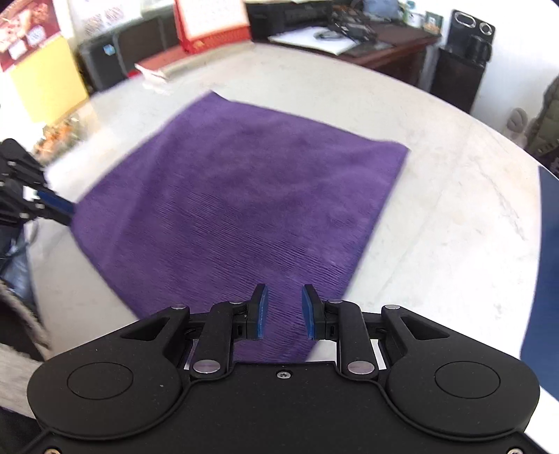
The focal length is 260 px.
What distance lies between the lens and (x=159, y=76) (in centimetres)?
47.5

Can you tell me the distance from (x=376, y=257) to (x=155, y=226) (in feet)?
0.690

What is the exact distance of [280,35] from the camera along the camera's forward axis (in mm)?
689

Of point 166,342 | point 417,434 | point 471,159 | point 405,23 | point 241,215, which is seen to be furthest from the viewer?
point 405,23

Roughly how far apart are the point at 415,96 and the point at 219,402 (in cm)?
51.3

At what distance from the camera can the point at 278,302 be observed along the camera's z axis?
0.191 metres

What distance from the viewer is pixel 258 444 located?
3.4cm

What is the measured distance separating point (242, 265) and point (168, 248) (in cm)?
7.4

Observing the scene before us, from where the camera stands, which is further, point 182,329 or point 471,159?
point 471,159

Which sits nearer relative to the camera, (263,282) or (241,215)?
(263,282)

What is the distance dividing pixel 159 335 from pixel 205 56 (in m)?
0.638

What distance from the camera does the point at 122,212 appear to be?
0.826ft

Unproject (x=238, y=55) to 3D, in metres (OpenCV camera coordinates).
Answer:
(-0.111, -0.434, 0.544)

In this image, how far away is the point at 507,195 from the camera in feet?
0.820

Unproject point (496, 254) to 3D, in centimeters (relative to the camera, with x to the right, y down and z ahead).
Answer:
(22.2, 2.6, 20.4)

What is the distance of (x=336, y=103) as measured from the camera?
36.7cm

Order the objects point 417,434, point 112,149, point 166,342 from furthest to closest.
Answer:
point 112,149, point 166,342, point 417,434

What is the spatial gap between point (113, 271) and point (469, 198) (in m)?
0.390

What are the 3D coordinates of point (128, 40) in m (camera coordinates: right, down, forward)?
(-0.404, -0.494, 0.458)

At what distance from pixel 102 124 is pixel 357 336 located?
561mm

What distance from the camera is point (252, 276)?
205 millimetres

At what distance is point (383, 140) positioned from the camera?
310mm
